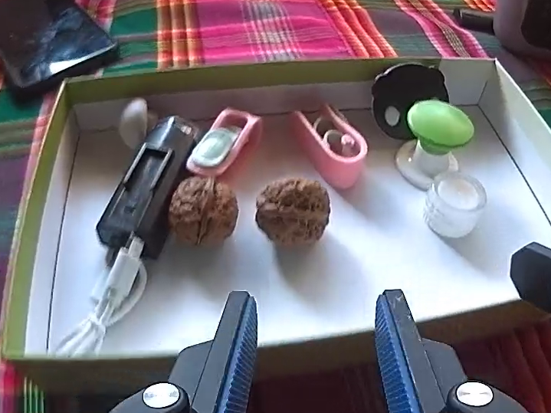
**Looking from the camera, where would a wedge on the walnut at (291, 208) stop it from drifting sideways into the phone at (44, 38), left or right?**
Left

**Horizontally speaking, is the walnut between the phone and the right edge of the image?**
Yes

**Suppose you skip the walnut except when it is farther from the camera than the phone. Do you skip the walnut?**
Yes

